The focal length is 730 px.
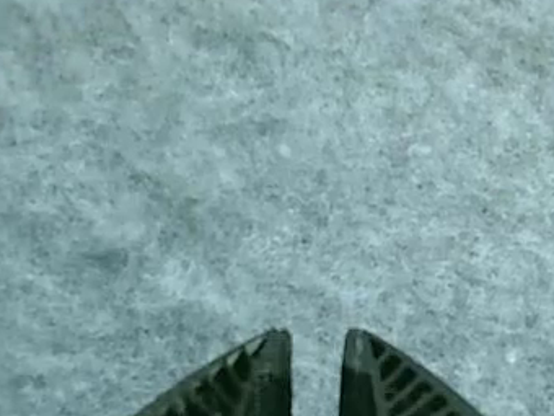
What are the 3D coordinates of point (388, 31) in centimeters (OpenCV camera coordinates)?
(2.7, -4.2, 17.6)

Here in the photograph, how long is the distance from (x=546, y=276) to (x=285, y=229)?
61mm

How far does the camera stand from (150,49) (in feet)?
0.536

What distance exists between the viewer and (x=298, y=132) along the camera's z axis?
0.538 feet

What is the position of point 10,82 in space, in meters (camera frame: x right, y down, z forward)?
(-0.054, -0.026, 0.156)

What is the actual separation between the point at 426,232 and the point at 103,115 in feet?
0.243

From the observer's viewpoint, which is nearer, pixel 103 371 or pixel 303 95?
pixel 103 371

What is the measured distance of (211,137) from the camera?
0.160 meters

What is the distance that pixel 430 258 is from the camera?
16.1 cm

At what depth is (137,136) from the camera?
15.7cm

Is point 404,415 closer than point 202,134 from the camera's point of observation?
Yes

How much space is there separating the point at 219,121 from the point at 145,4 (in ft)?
0.103

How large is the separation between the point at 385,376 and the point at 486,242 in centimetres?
6.5

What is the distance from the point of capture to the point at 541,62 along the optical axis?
182 mm

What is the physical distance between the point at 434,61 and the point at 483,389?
0.255 feet

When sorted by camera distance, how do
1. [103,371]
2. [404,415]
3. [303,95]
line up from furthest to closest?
1. [303,95]
2. [103,371]
3. [404,415]

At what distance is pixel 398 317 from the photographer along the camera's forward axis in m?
0.156

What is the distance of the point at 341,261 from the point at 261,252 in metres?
0.017

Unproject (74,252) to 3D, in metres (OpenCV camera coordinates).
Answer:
(-0.040, 0.009, 0.149)

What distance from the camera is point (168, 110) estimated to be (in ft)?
0.525

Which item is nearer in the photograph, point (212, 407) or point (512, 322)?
point (212, 407)

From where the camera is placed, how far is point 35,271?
5.76 inches

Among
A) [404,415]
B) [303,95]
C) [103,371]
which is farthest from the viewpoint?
[303,95]
